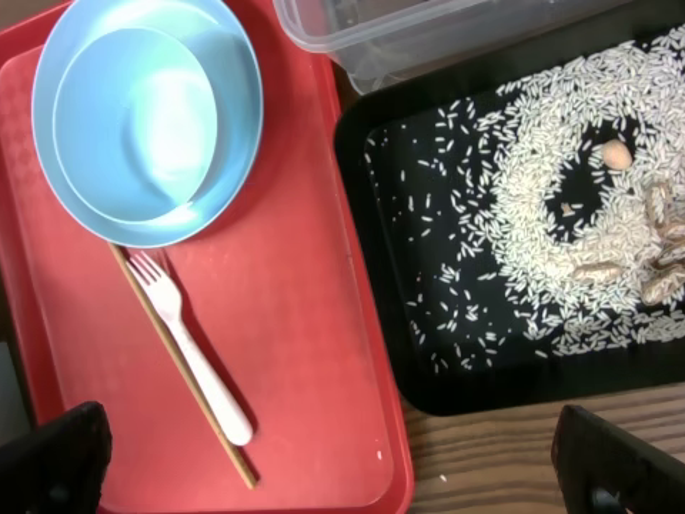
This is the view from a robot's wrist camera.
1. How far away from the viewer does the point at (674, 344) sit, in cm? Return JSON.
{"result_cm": 26.3}
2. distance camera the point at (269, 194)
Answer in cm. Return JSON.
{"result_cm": 31.8}
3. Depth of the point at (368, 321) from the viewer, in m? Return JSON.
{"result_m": 0.307}
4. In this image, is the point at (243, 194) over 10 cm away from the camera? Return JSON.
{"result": true}
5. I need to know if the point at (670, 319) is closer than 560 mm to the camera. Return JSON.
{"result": true}
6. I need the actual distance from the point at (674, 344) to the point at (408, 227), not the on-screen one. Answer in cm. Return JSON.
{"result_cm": 16.4}
